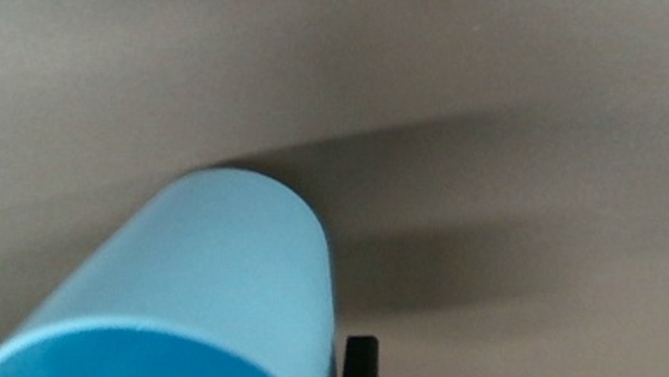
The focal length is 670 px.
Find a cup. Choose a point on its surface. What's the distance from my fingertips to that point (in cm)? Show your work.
Where the fingertips would meet: at (335, 369), depth ≈ 16.4 cm
Cup: at (200, 309), depth ≈ 12.5 cm
Forward = object depth - fingertip depth = 12.5 - 16.4 = -3.9 cm
Right of the fingertips ≈ -2.3 cm
Down from the fingertips ≈ -2.5 cm
Straight-line distance = √(forward² + right² + down²) = √((-3.9)² + (-2.3)² + (-2.5)²) = 5.2 cm
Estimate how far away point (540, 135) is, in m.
0.188
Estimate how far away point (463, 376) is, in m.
0.218
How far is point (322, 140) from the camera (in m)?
0.194
